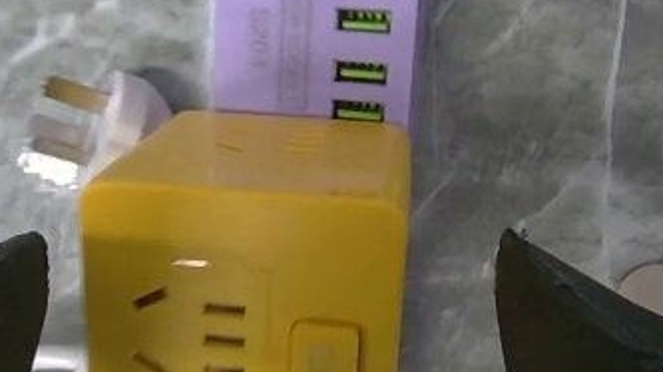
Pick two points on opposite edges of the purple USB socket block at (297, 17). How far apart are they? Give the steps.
Real size ≈ 5.0 cm
Endpoints: (216, 14), (421, 22)
Size in pixels = √((421 − 216)² + (22 − 14)²) = 205 px
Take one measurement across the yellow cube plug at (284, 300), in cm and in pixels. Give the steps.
Real size ≈ 5.8 cm
Endpoints: (84, 287), (401, 309)
Size in pixels = √((401 − 84)² + (309 − 287)²) = 318 px
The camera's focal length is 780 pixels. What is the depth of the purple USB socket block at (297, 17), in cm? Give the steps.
Distance from the camera = focal length × real size ÷ size in pixels = 780 × 5.0 ÷ 205 = 19.0 cm
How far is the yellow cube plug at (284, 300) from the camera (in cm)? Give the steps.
Distance from the camera = focal length × real size ÷ size in pixels = 780 × 5.8 ÷ 318 = 14.2 cm
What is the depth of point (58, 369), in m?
0.262
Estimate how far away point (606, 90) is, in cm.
20.3
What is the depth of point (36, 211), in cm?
25.1
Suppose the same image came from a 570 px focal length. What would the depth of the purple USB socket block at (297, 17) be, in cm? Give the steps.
Distance from the camera = focal length × real size ÷ size in pixels = 570 × 5.0 ÷ 205 = 13.9 cm
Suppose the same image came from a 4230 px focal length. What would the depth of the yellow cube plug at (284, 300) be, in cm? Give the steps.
Distance from the camera = focal length × real size ÷ size in pixels = 4230 × 5.8 ÷ 318 = 77.2 cm
